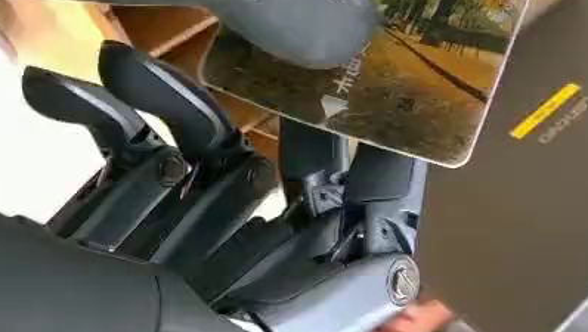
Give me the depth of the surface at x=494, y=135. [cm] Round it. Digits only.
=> 50
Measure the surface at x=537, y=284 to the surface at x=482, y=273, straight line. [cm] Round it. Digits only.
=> 4
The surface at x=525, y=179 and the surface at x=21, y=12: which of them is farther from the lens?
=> surface at x=525, y=179
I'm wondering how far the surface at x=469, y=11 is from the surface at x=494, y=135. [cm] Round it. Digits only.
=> 41
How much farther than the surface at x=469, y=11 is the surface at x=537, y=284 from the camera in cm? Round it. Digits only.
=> 27
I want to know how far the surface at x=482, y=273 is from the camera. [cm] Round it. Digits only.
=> 41
